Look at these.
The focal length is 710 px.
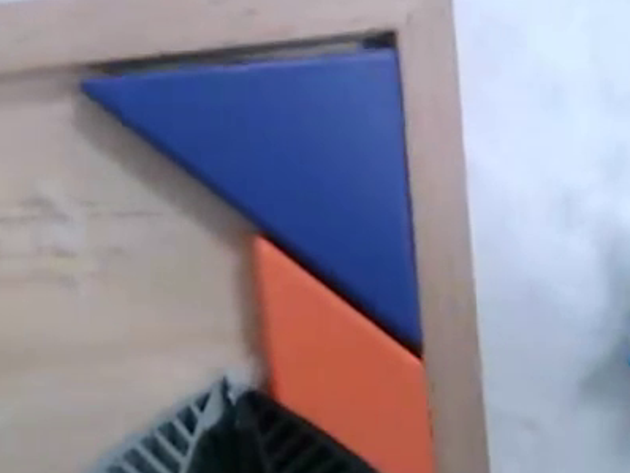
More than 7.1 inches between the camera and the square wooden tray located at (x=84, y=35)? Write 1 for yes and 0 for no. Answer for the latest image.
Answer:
0
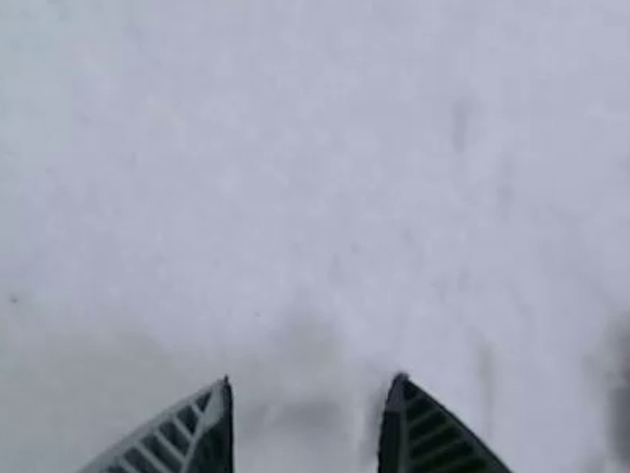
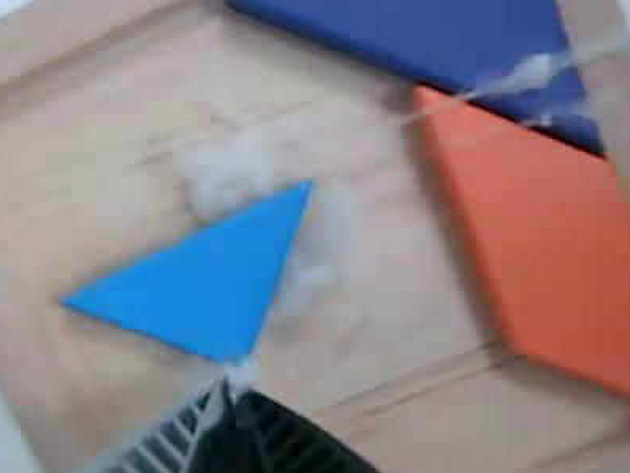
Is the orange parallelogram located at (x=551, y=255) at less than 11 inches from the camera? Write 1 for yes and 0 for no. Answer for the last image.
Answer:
1
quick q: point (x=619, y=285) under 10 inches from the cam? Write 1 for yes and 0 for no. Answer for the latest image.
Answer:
1
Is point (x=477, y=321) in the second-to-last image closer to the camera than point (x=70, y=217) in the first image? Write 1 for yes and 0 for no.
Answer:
0
